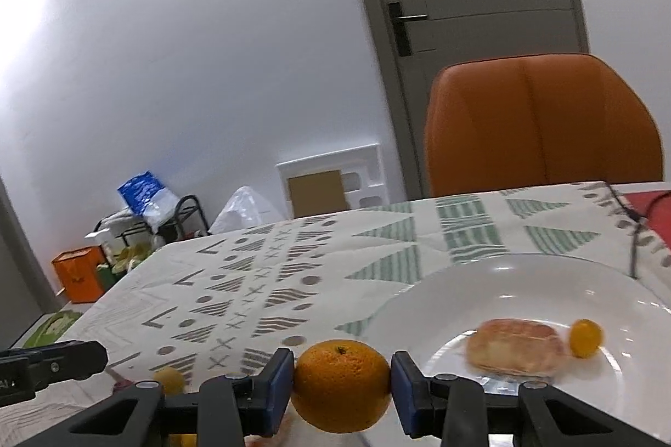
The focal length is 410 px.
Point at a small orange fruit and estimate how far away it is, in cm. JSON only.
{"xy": [340, 379], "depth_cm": 11.9}
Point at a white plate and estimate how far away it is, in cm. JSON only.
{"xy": [639, 379], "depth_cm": 18.6}
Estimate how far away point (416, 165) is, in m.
1.692
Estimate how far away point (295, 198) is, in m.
1.796
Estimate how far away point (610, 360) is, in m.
0.214
